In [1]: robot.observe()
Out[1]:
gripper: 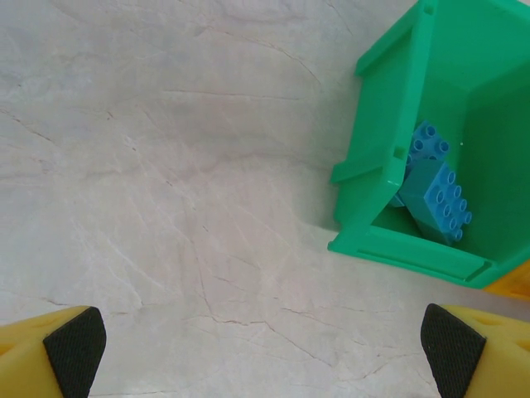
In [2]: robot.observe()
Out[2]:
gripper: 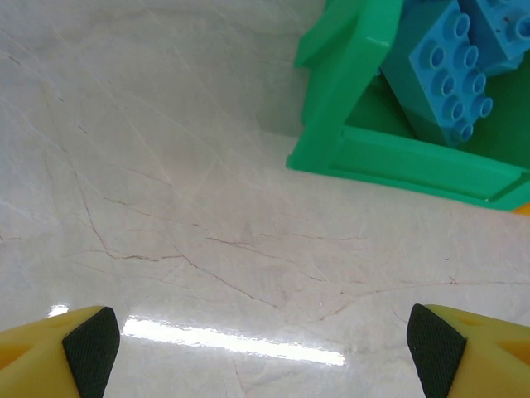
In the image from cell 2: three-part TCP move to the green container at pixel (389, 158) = right by 5.4 centimetres, then up by 2.8 centimetres, then forward by 6.3 centimetres
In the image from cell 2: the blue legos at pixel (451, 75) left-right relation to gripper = right
